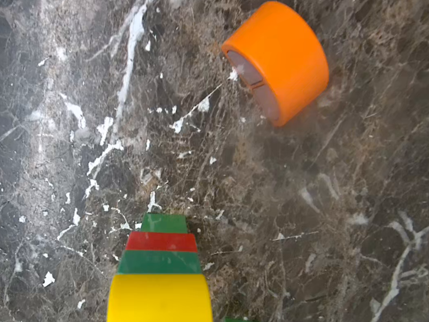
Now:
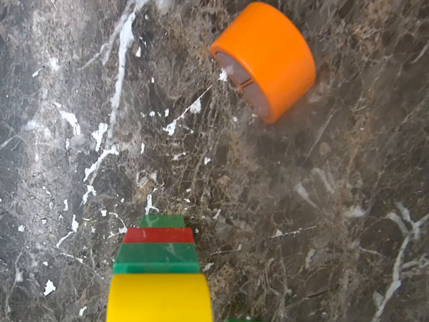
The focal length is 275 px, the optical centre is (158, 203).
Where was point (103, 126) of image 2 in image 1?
[109, 120]
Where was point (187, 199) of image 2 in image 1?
[191, 198]
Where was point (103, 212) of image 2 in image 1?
[105, 207]
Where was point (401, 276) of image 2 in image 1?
[399, 285]
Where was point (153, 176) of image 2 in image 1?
[157, 173]
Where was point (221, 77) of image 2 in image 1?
[232, 76]
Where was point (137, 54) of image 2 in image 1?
[146, 47]
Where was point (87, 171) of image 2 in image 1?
[90, 165]
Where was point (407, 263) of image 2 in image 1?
[406, 273]
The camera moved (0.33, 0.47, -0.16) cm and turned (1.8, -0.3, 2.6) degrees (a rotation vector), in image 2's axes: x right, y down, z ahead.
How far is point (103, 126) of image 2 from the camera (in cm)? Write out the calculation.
Match in image 1: (109, 120)
Lens distortion: small, but non-square pixels can throw off triangulation
Estimated depth ≈ 20.0 cm
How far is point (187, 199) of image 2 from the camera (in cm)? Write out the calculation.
Match in image 1: (191, 198)
Lens distortion: small
Without the rotation = (191, 198) rotated by (-1.8, 0.3, -2.6) degrees = (192, 205)
Parallax in y = 205 - 199 = 6 px, too small to triangulate
Estimated depth ≈ 21.1 cm
